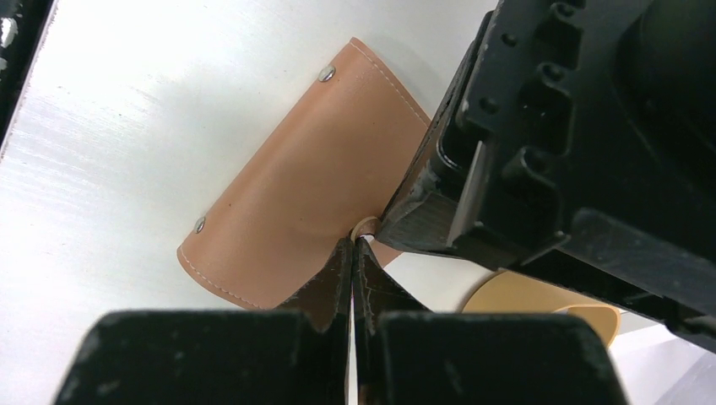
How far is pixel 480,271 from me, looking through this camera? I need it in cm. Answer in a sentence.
The range from the camera to pixel 480,271 is 22.0 centimetres.
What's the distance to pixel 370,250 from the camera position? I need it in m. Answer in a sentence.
The distance between the lens and pixel 370,250 is 0.129 metres.
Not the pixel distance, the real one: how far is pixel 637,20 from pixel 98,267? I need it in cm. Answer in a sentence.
Pixel 98,267 lies at a distance from pixel 637,20 of about 17.4 centimetres.
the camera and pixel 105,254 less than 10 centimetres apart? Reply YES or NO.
NO.
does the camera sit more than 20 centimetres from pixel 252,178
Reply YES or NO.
NO.
